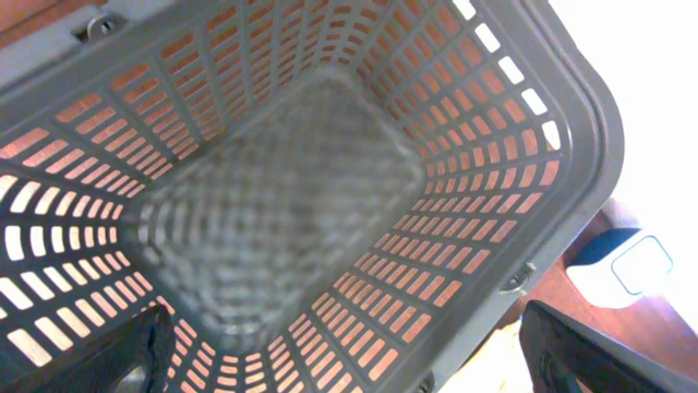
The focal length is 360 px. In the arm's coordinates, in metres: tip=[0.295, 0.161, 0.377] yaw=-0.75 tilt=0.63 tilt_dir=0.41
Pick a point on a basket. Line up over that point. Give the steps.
Basket: at (313, 170)
Spot straight below the gripper: (267, 255)
Offset right in the image ≈ 0.056 m
Offset up in the image ≈ 0.111 m
Image right, in the arm's axes = (cos(yaw), sin(yaw)) = (cos(-0.75), sin(-0.75)) = (0.732, -0.682)
Image up, in the arm's axes = (-sin(yaw), cos(yaw)) = (0.682, 0.732)
Move = offset right × image right + offset up × image up = 0.056 × (0.732, -0.682) + 0.111 × (0.682, 0.732) = (0.117, 0.043) m
New position = tip + move = (0.295, 0.161) + (0.117, 0.043) = (0.412, 0.204) m
Length of the move = √(0.117² + 0.043²) = 0.125 m
Already lined up (within 0.02 m)? 0.125 ≥ 0.02, so no
